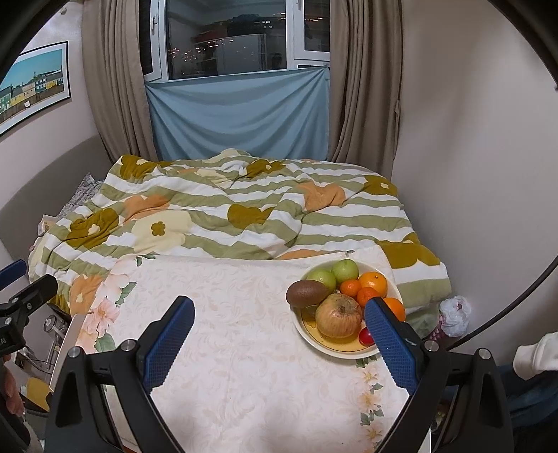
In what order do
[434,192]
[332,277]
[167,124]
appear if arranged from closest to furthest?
[332,277], [434,192], [167,124]

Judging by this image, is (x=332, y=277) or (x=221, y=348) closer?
(x=221, y=348)

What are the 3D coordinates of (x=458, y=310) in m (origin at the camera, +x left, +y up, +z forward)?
(-0.665, -0.296, 0.555)

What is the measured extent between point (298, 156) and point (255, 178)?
564 millimetres

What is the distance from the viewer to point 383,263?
0.422 meters

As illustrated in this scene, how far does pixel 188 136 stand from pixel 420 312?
1732 millimetres

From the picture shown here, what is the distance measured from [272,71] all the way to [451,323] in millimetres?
1642

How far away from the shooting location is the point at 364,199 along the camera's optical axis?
3.123 feet

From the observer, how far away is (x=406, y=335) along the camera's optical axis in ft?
0.242

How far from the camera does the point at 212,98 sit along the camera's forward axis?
1286mm

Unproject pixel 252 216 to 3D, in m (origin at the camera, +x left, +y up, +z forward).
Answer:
(0.100, 0.036, 0.821)

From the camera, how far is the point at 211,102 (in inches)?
51.43

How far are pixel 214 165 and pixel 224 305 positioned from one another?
102.5 centimetres

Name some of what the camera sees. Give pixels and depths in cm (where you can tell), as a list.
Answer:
- table [242,370]: 27.6 cm
- brown kiwi [306,294]: 30.4 cm
- bowl [343,350]: 28.9 cm
- dark window [228,36]
- stripy flower blanket [224,217]: 82.4 cm
- small red fruit [365,336]

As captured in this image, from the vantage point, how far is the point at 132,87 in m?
0.979

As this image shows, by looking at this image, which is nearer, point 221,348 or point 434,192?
point 221,348

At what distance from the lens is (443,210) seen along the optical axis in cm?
76.3

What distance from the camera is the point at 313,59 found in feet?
3.620
